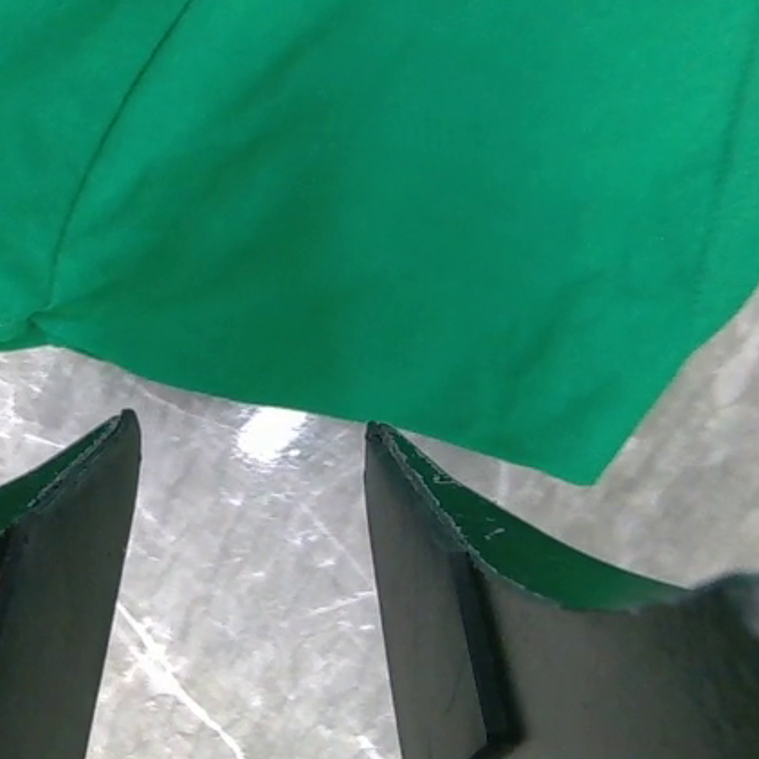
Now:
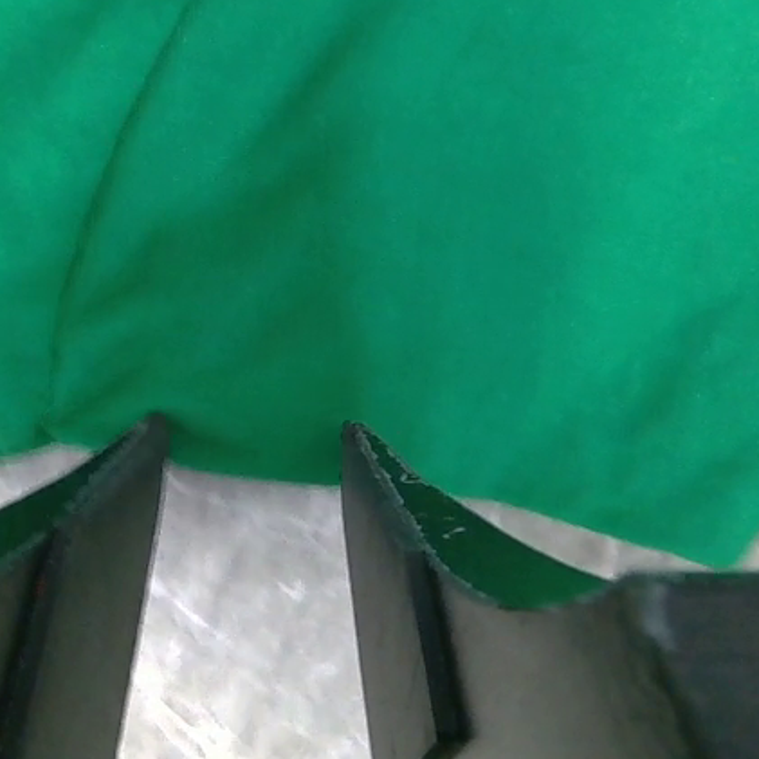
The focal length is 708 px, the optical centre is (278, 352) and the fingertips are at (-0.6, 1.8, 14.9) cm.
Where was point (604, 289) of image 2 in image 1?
[501, 257]
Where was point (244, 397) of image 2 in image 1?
[207, 319]
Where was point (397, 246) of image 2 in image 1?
[338, 204]
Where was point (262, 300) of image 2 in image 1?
[228, 238]
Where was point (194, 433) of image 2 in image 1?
[164, 347]
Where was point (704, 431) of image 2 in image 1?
[571, 374]
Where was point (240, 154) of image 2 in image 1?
[220, 117]
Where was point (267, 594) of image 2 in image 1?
[212, 498]
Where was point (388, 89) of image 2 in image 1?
[339, 78]
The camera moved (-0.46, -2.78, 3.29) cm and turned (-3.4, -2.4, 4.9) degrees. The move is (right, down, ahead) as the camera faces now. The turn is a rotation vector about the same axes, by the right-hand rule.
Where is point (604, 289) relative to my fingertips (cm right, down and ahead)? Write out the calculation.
In image 1: (501, 257)
Lens distortion: small
With the camera's turn undone = (501, 257) rotated by (3.4, 2.4, -4.9) degrees = (526, 192)
Parallax in y = 192 - 289 = -97 px
Pixels from centre = 192 - 352 = -160 px
Depth = (focal length · move down - pixels from centre · move ahead) / parallax = (708 · (-2.78) - (-160) · 3.29) / (-97) = (-1968.24 - (-526.4)) / (-97) = -1441.84 / (-97) = 14.9 cm
Right of the camera = (x - centre x) · depth / focal length = (604 - 278) · 14.9 / 708 = 6.9 cm
Down from the camera = (y - centre y) · depth / focal length = (289 - 352) · 14.9 / 708 = -1.3 cm
From the fingertips = (right, down, depth) - fingertips = (6.9, -1.3, 14.9) - (-0.6, 1.8, 14.9) = (7.5, -3.1, 0.0) cm
Would the fingertips close on that exact spot? no
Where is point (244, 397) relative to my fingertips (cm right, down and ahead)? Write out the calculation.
In image 1: (207, 319)
Lens distortion: small
With the camera's turn undone = (207, 319) rotated by (3.4, 2.4, -4.9) degrees = (232, 282)
Parallax in y = 282 - 397 = -115 px
Pixels from centre = 282 - 352 = -70 px
Depth = (focal length · move down - pixels from centre · move ahead) / parallax = (708 · (-2.78) - (-70) · 3.29) / (-115) = (-1968.24 - (-230.3)) / (-115) = -1737.94 / (-115) = 15.1 cm
Right of the camera = (x - centre x) · depth / focal length = (244 - 278) · 15.1 / 708 = -0.7 cm
Down from the camera = (y - centre y) · depth / focal length = (397 - 352) · 15.1 / 708 = 1.0 cm
From the fingertips = (right, down, depth) - fingertips = (-0.7, 1.0, 15.1) - (-0.6, 1.8, 14.9) = (-0.1, -0.8, 0.2) cm
Would the fingertips close on that exact spot? maybe
